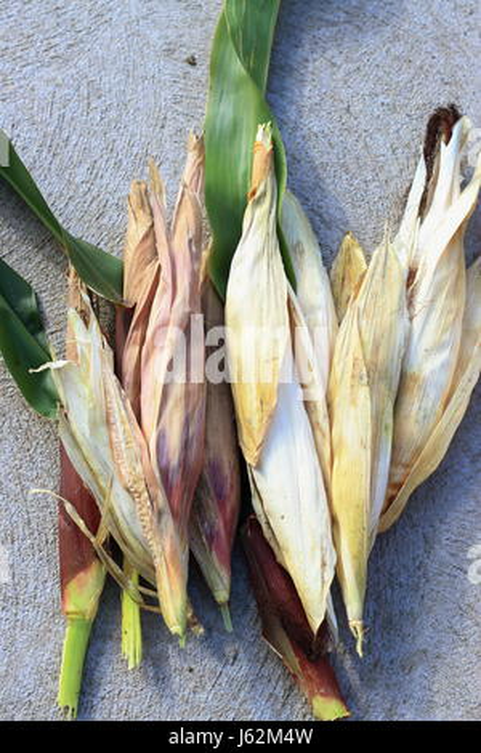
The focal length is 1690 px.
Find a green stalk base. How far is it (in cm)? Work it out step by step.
Pixel: (72, 664)
Edges: (66, 716), (79, 617)
Size in the image = sqrt((79 - 66)**2 + (716 - 617)**2) = 100 px
True size ~ 5.0 cm
Depth = focal length * true size / size in the image = 1690 * 5.0 / 100 = 84.5 cm
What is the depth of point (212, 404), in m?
0.846
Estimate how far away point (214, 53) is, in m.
0.871
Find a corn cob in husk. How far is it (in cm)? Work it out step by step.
Pixel: (274, 396)
Edges: (260, 127), (313, 632)
Size in the image = sqrt((313 - 260)**2 + (632 - 127)**2) = 508 px
True size ~ 25.0 cm
Depth = focal length * true size / size in the image = 1690 * 25.0 / 508 = 83.2 cm
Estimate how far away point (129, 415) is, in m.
0.820
